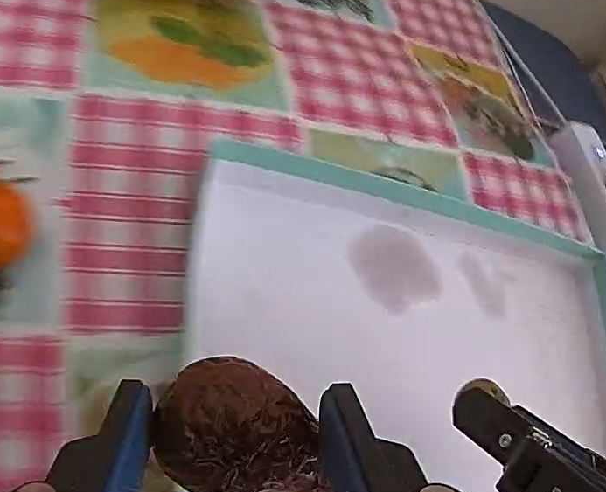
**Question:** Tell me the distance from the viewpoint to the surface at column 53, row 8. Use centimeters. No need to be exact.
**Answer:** Around 26 cm.

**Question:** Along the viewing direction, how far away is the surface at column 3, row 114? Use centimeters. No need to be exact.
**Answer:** Roughly 22 cm.

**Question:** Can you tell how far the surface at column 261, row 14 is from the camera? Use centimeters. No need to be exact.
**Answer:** Approximately 34 cm.

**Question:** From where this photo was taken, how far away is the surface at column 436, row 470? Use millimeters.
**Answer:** It's 240 mm away.

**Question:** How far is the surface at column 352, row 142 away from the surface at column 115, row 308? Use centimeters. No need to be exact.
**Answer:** They're about 17 cm apart.

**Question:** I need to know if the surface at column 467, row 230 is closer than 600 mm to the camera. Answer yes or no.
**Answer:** yes

